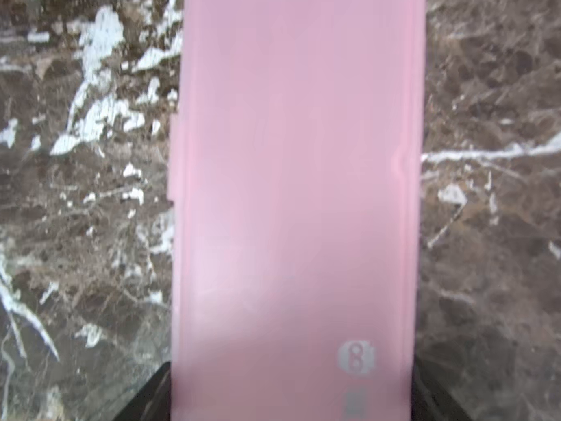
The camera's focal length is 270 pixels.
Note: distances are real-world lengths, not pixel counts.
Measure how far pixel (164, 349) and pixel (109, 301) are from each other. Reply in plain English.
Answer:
About 1.7 inches.
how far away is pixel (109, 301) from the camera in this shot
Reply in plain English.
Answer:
The depth is 6.3 inches.
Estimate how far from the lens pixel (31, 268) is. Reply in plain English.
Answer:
It's about 6.7 inches away.
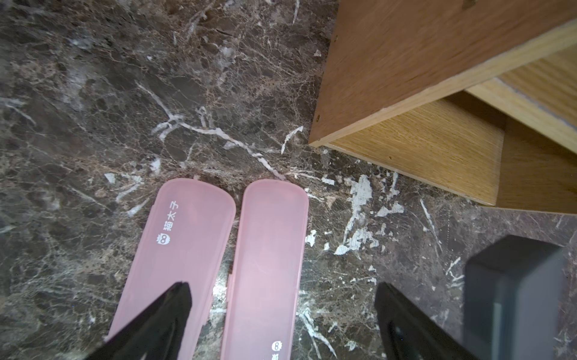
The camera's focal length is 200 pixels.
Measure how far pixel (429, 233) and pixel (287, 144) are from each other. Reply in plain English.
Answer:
About 9.7 inches.
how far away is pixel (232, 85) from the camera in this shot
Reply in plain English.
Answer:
The depth is 8.8 inches.
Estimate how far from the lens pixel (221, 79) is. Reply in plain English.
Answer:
It's about 8.7 inches away.
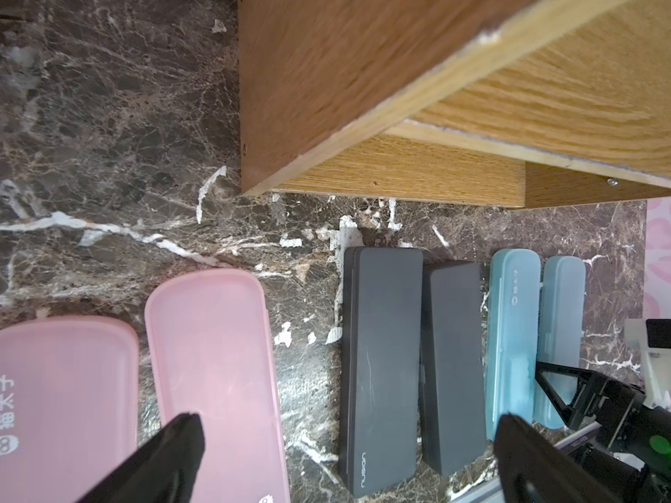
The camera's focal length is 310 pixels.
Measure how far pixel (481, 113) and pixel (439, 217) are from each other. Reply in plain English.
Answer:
About 9.2 inches.
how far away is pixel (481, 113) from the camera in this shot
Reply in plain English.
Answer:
The depth is 3.9 inches.
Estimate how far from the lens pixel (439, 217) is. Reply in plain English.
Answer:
It's about 12.7 inches away.
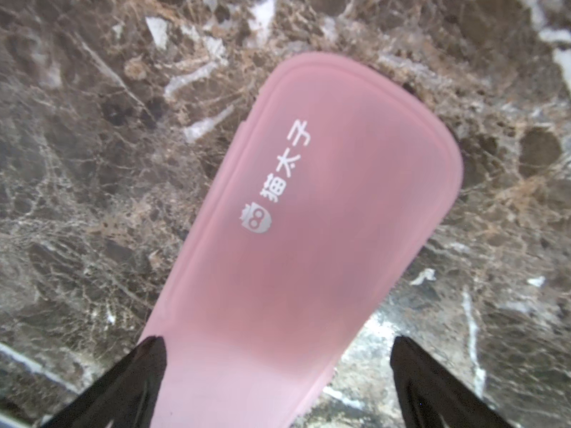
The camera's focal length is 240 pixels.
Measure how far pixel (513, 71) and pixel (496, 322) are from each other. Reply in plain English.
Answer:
About 3.8 inches.
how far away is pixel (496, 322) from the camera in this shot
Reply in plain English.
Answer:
The depth is 4.3 inches.
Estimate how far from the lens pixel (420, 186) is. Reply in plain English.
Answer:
It's about 3.2 inches away.
